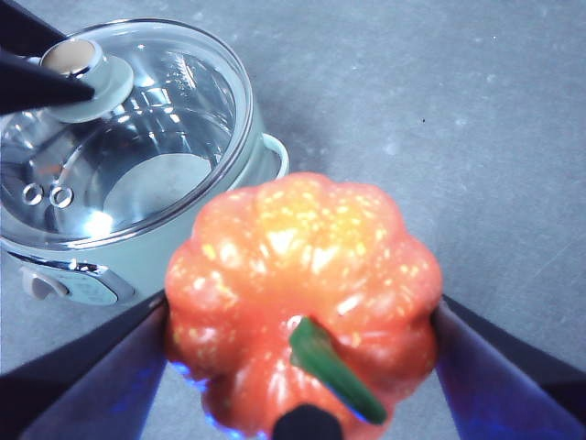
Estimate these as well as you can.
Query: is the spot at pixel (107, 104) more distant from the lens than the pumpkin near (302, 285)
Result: yes
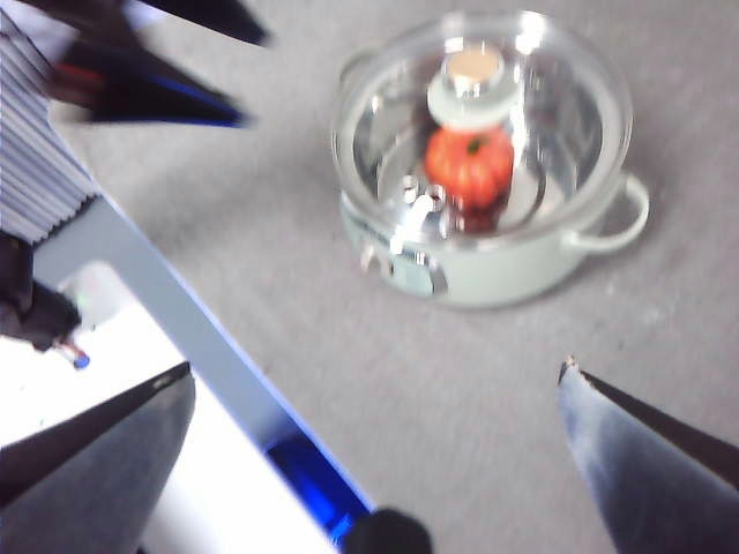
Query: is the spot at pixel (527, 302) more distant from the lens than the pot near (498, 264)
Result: yes
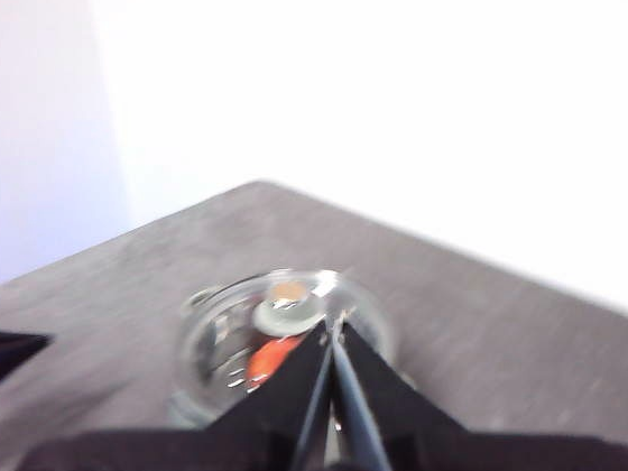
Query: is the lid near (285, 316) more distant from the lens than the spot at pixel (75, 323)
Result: no
